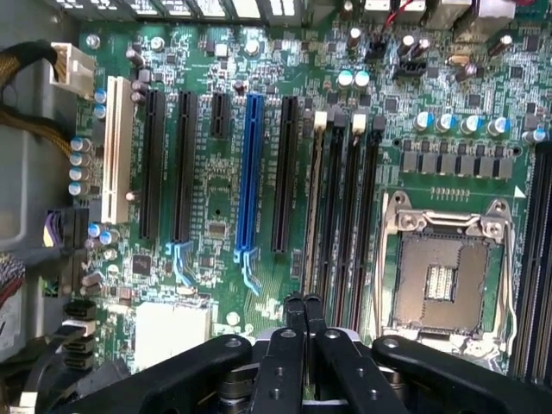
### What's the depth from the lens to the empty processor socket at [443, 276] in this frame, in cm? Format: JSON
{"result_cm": 19.6}

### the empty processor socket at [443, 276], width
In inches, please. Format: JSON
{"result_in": 1.8}

